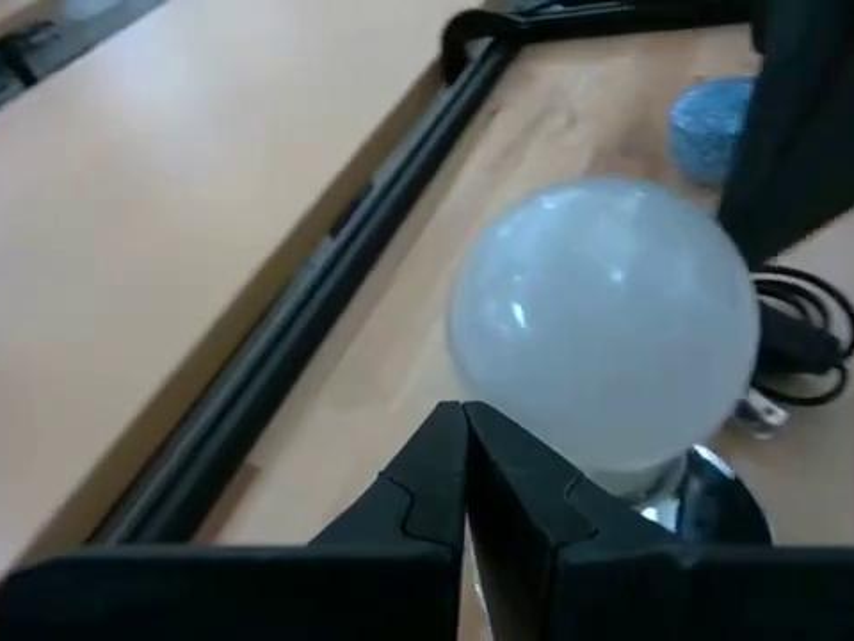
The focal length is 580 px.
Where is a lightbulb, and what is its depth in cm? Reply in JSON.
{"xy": [604, 314], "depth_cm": 11.2}
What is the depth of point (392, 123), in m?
0.475
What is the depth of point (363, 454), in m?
0.262
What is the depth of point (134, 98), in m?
0.713
